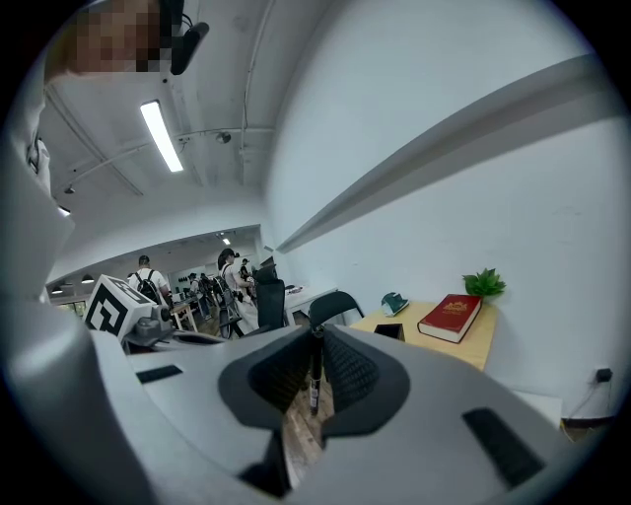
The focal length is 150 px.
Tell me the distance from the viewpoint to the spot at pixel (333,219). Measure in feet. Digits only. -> 4.3
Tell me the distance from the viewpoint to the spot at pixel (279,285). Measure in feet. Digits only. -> 4.2
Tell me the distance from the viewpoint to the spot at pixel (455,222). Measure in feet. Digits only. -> 1.7
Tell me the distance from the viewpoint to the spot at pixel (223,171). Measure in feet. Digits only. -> 8.1
